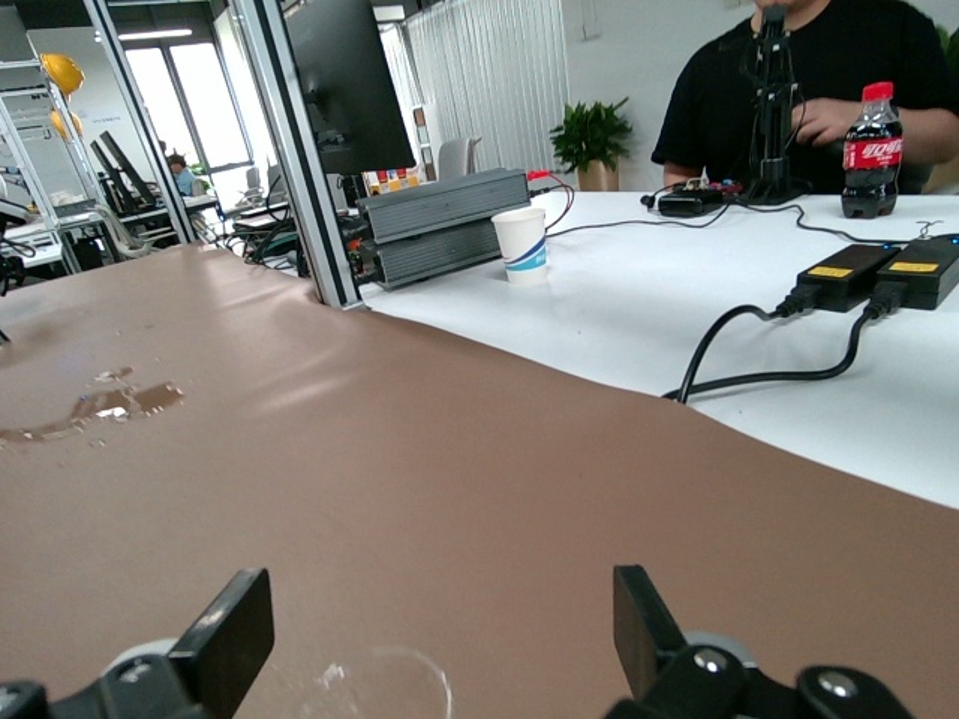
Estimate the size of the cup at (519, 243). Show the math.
Physical span: about 9.1 cm
Edges: (518, 210), (521, 284)
Span in pixels = sqrt((521 - 518)^2 + (284 - 210)^2) = 74 px
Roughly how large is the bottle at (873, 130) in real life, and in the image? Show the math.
Physical span: about 15.9 cm
Edges: (870, 217), (875, 83)
Span in pixels = sqrt((875 - 870)^2 + (217 - 83)^2) = 134 px
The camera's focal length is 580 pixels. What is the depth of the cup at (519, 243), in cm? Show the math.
Distance from the camera = focal length * physical span / span in pixels = 580 * 9.1 / 74 = 71.3 cm
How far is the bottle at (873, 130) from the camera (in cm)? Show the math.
Distance from the camera = focal length * physical span / span in pixels = 580 * 15.9 / 134 = 68.8 cm
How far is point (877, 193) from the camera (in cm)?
71.9
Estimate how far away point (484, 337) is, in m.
0.594
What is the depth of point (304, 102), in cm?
65.3
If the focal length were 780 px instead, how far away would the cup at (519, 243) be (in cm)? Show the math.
Distance from the camera = focal length * physical span / span in pixels = 780 * 9.1 / 74 = 95.9 cm
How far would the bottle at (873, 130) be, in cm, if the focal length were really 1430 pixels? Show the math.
Distance from the camera = focal length * physical span / span in pixels = 1430 * 15.9 / 134 = 169.7 cm
